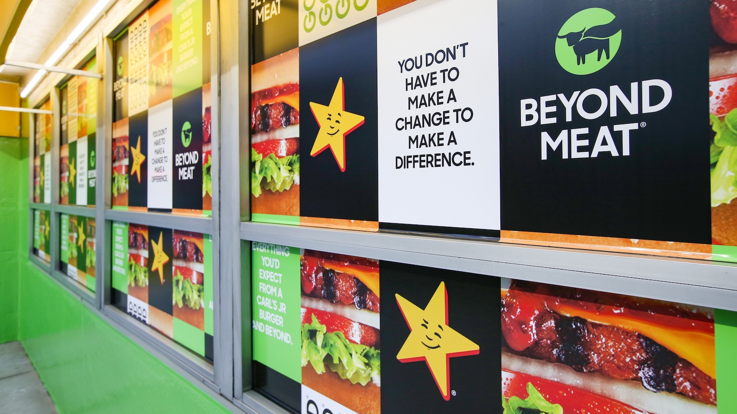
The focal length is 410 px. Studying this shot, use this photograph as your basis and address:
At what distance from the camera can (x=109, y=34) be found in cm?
223

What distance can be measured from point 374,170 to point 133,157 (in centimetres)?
164

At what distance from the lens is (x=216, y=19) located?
1.37 metres

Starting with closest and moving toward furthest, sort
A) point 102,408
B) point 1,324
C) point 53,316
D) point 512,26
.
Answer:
point 512,26 → point 102,408 → point 53,316 → point 1,324

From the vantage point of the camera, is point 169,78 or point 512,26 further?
point 169,78

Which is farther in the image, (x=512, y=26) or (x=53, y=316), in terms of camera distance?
(x=53, y=316)

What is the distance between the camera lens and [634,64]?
60 cm

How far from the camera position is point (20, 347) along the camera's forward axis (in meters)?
4.23

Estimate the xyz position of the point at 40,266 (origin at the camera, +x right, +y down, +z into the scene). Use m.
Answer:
(-2.97, 0.54, 3.67)

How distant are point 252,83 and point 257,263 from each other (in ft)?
1.94

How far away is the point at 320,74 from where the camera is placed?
3.58 ft

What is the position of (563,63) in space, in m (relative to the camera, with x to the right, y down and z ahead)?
(0.32, -0.24, 0.67)

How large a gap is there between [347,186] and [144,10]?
1673 mm

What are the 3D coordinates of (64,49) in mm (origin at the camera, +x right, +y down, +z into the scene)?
(-1547, -804, 2066)

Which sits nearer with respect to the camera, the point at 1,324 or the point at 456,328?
the point at 456,328

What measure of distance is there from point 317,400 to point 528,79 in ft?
3.15

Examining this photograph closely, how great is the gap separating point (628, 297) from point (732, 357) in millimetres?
132

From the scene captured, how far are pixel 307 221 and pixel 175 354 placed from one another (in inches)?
38.5

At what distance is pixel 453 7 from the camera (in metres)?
0.80

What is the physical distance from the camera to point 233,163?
1316mm

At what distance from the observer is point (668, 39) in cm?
57

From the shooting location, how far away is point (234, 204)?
1.32m

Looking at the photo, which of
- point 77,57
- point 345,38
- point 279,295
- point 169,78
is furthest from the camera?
point 77,57
